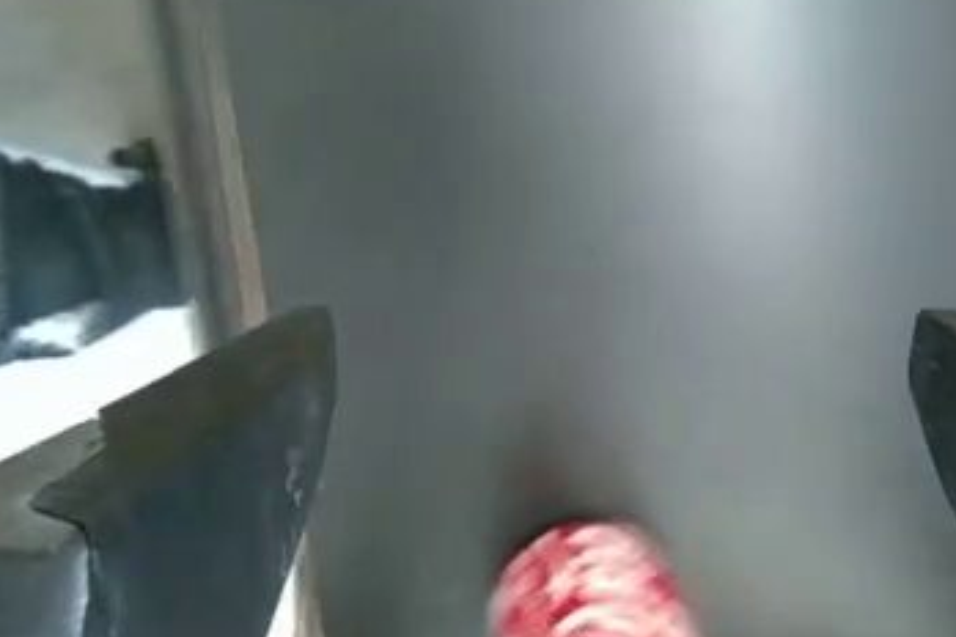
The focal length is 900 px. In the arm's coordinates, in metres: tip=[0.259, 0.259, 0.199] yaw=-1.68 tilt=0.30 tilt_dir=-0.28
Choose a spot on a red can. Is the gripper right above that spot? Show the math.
Red can: pixel (589, 616)
Spot straight below the gripper: (540, 209)
Error right in the image ≈ 0.013 m
Error up in the image ≈ -0.120 m
Image right, in the arm's axes = (cos(yaw), sin(yaw)) = (cos(-1.68), sin(-1.68)) = (-0.109, -0.994)
Image up, in the arm's axes = (-sin(yaw), cos(yaw)) = (0.994, -0.109)
Move = error right × image right + error up × image up = 0.013 × (-0.109, -0.994) + (-0.120) × (0.994, -0.109) = (-0.121, 0.000) m
Goal = tip + move = (0.259, 0.259) + (-0.121, 0.000) = (0.138, 0.259) m
Distance to move = √((-0.121)² + 0.000²) = 0.121 m
Lined up (within 0.02 m)? 0.121 ≥ 0.02, so no
